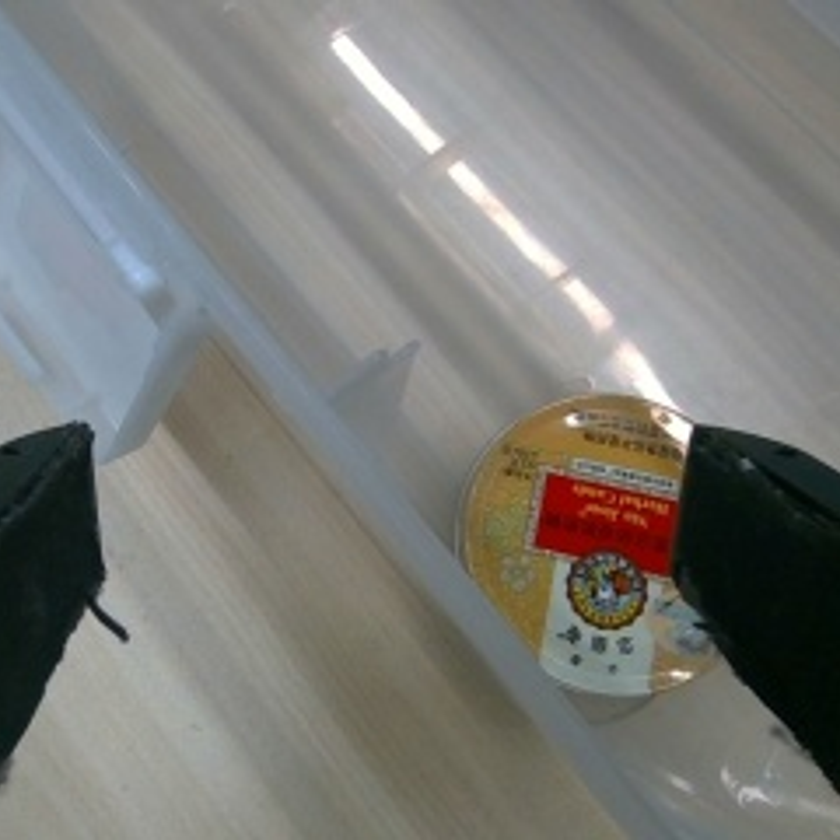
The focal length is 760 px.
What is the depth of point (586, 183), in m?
0.223
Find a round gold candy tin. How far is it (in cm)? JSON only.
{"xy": [575, 481], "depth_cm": 17.5}
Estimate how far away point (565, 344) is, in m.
0.212
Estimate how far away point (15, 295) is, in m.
0.161
